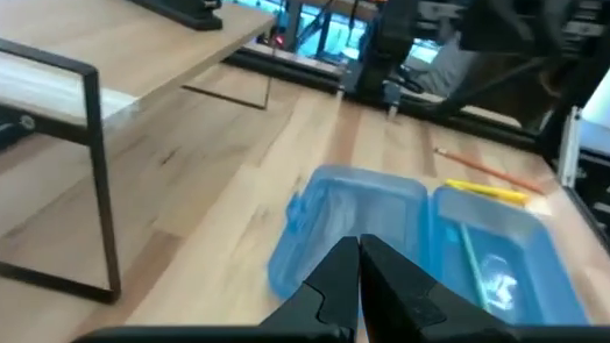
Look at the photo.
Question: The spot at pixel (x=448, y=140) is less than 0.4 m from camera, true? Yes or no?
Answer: No

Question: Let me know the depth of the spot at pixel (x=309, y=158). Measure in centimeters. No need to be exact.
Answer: 52 cm or so.

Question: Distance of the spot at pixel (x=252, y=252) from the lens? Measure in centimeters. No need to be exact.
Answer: Its depth is about 35 cm.

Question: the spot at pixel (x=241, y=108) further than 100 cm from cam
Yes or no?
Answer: No

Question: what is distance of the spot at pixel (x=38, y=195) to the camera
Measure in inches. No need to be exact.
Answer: The depth is 14 in.

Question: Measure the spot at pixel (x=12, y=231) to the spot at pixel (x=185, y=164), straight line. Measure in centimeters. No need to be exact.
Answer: Around 18 cm, point to point.

